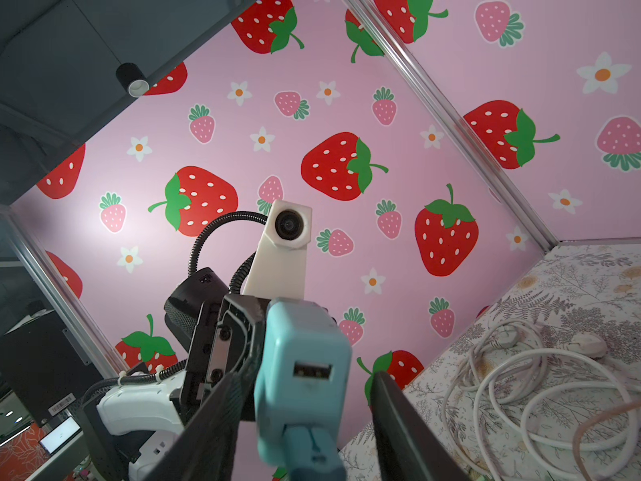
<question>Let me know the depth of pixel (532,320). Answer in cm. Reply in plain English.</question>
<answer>The depth of pixel (532,320) is 54.4 centimeters.</answer>
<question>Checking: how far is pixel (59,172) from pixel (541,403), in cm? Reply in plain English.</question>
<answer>distance from pixel (59,172) to pixel (541,403) is roughly 108.6 centimeters</answer>
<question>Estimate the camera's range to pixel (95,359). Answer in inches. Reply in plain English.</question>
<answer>The range from the camera to pixel (95,359) is 24.7 inches.</answer>
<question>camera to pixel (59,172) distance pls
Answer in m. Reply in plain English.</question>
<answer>The estimated depth of pixel (59,172) from the camera is 0.649 meters.</answer>
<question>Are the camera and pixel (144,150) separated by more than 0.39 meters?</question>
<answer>yes</answer>
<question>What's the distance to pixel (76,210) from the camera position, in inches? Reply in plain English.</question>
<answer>The camera is separated from pixel (76,210) by 25.6 inches.</answer>
